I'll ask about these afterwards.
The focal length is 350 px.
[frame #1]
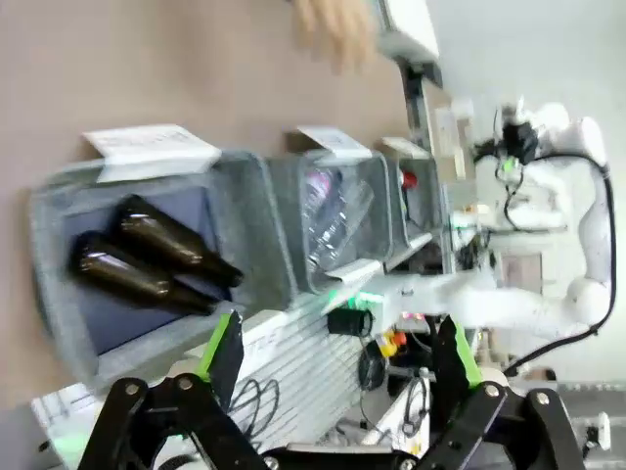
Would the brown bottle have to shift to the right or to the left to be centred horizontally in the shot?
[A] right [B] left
[A] right
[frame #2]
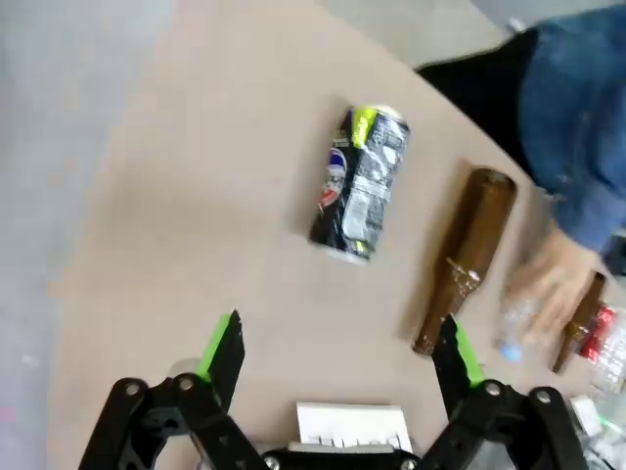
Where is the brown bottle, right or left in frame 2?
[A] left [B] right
[B] right
